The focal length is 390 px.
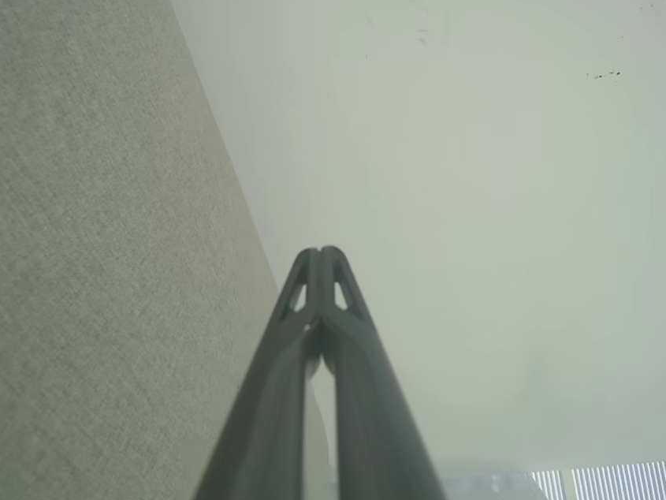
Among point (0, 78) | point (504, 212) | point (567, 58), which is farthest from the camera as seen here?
point (504, 212)

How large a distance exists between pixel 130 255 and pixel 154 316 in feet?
0.129

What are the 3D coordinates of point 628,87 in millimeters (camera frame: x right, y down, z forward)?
(416, -228, 517)

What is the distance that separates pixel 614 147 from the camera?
56.6 centimetres

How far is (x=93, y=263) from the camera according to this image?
19.2 centimetres

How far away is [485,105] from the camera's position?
54.3 centimetres

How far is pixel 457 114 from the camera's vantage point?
0.553m

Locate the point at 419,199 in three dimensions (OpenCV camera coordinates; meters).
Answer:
(0.143, -0.084, 0.633)

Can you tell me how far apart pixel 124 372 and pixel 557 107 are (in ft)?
1.995

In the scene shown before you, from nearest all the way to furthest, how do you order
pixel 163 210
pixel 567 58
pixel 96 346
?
pixel 96 346 < pixel 163 210 < pixel 567 58

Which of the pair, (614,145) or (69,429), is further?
(614,145)

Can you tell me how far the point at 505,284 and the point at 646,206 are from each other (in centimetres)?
25.9

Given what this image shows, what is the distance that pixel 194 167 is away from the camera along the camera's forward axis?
0.303 meters

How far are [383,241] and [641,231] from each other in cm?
44.0

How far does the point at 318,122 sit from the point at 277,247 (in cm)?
24.1

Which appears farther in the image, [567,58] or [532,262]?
[532,262]

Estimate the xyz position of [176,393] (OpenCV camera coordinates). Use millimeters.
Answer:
(-95, 87, 241)

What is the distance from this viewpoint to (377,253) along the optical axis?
2.299 ft

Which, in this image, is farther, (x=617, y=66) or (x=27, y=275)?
(x=617, y=66)

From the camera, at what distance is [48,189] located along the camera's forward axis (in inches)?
6.71

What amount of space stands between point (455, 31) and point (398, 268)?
1.291 feet

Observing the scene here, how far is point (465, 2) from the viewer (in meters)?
0.470

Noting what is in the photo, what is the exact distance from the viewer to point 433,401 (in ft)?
3.084
